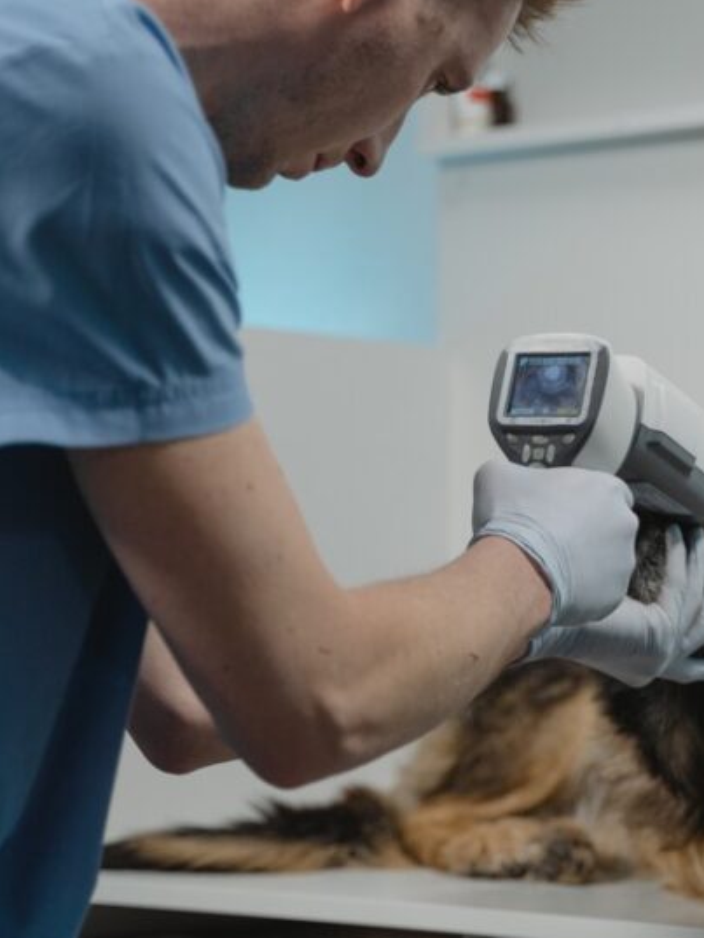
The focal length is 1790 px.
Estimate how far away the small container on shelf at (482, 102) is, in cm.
297.5
